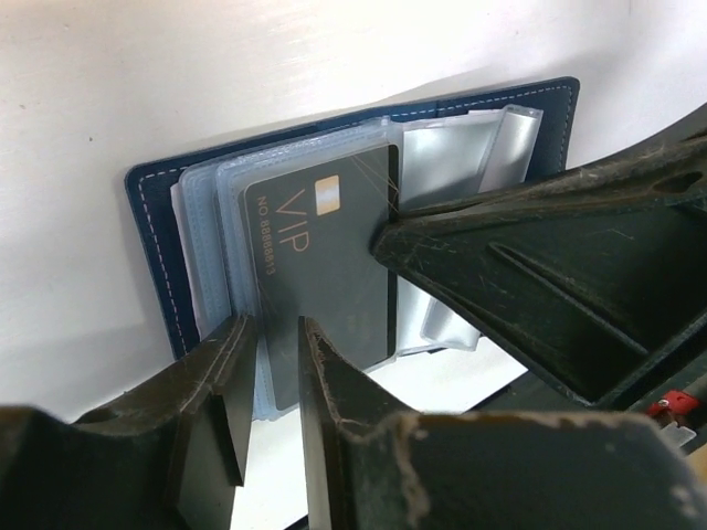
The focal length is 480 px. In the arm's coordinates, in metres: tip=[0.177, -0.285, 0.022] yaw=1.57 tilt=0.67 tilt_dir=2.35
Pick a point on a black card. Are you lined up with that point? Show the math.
Black card: pixel (316, 210)
Where the gripper would land if lowered straight down: (270, 320)
Offset right in the picture ≈ 0.016 m
Offset up in the picture ≈ 0.034 m
Picture right, in the arm's axes = (cos(yaw), sin(yaw)) = (cos(1.57), sin(1.57)) = (0.001, 1.000)
Picture up, in the arm's axes = (-sin(yaw), cos(yaw)) = (-1.000, 0.001)
Move = offset right × picture right + offset up × picture up = 0.016 × (0.001, 1.000) + 0.034 × (-1.000, 0.001) = (-0.034, 0.016) m
Goal = tip + move = (0.177, -0.285) + (-0.034, 0.016) = (0.143, -0.269) m
Distance to move = √((-0.034)² + 0.016²) = 0.038 m
Lined up (within 0.02 m)? 0.038 ≥ 0.02, so no
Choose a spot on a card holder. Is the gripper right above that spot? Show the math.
Card holder: pixel (550, 96)
Where the gripper would land if lowered straight down: (270, 320)
Offset right in the picture ≈ 0.125 m
Offset up in the picture ≈ 0.061 m
Picture right, in the arm's axes = (cos(yaw), sin(yaw)) = (cos(1.57), sin(1.57)) = (0.001, 1.000)
Picture up, in the arm's axes = (-sin(yaw), cos(yaw)) = (-1.000, 0.001)
Move = offset right × picture right + offset up × picture up = 0.125 × (0.001, 1.000) + 0.061 × (-1.000, 0.001) = (-0.061, 0.125) m
Goal = tip + move = (0.177, -0.285) + (-0.061, 0.125) = (0.116, -0.160) m
Distance to move = √((-0.061)² + 0.125²) = 0.139 m
Lined up (within 0.02 m)? 0.139 ≥ 0.02, so no
